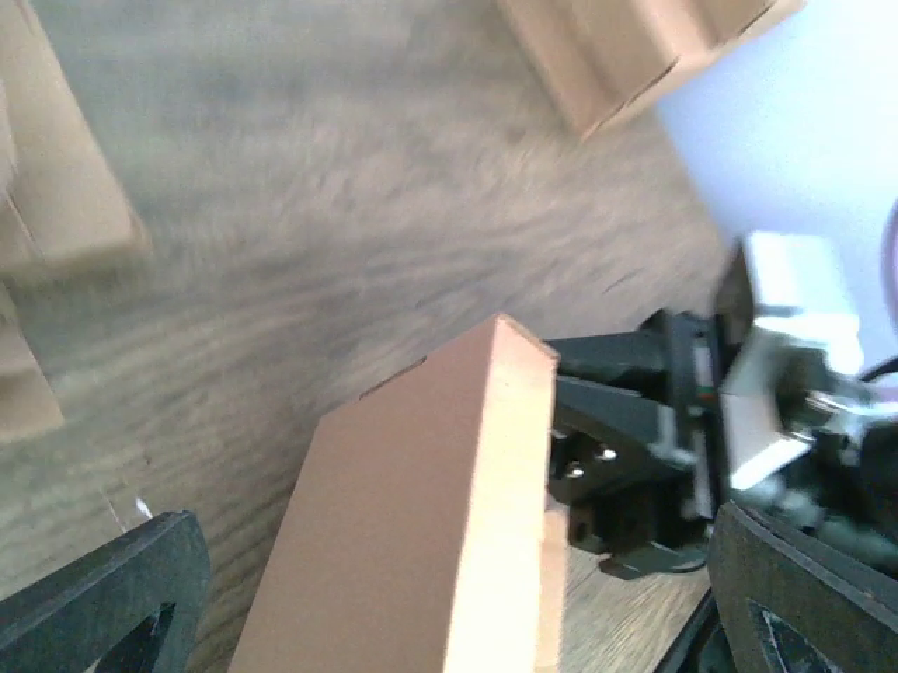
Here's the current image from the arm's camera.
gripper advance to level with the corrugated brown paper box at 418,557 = 4 centimetres
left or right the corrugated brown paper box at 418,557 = Left
